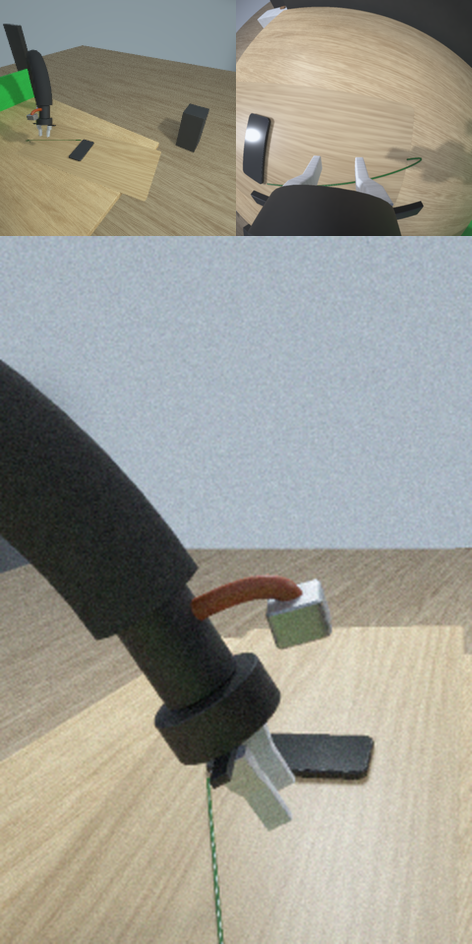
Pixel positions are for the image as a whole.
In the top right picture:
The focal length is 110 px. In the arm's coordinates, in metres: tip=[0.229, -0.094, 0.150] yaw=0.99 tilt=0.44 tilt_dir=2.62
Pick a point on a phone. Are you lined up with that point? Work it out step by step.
Phone: pixel (256, 147)
Where the gripper would land: (343, 154)
Offset right in the image: about -0.181 m
Offset up in the image: about -0.004 m
Image right, in the arm's axes = (cos(yaw), sin(yaw)) = (cos(0.99), sin(0.99)) = (0.549, 0.836)
Image up, in the arm's axes = (-sin(yaw), cos(yaw)) = (-0.836, 0.549)
Move = offset right * image right + offset up * image up = -0.181 * (0.549, 0.836) + (-0.004) * (-0.836, 0.549) = (-0.096, -0.154) m
Goal = tip + move = (0.229, -0.094) + (-0.096, -0.154) = (0.133, -0.248) m
Distance to move = sqrt((-0.096)^2 + (-0.154)^2) = 0.181 m
Lined up (within 0.02 m)? 0.181 >= 0.02, so no
